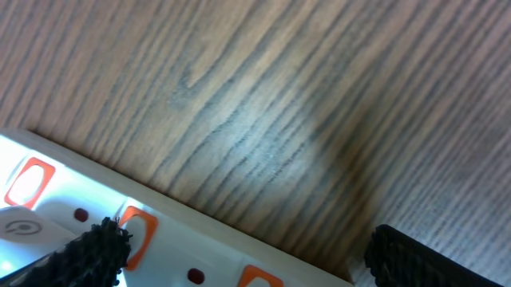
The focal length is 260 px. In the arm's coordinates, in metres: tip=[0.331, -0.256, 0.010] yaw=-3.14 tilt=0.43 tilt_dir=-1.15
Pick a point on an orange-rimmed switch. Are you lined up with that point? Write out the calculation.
Orange-rimmed switch: at (27, 187)
Spot straight below the gripper: (261, 218)
Error right in the image ≈ -0.101 m
Error up in the image ≈ 0.013 m
Image right, in the arm's axes = (cos(yaw), sin(yaw)) = (cos(-3.14), sin(-3.14)) = (-1.000, -0.002)
Image up, in the arm's axes = (-sin(yaw), cos(yaw)) = (0.002, -1.000)
Move = error right × image right + error up × image up = -0.101 × (-1.000, -0.002) + 0.013 × (0.002, -1.000) = (0.101, -0.013) m
New position = tip + move = (0.331, -0.256) + (0.101, -0.013) = (0.432, -0.269) m
Length of the move = √(0.101² + (-0.013)²) = 0.102 m
Lined up (within 0.02 m)? 0.102 ≥ 0.02, so no
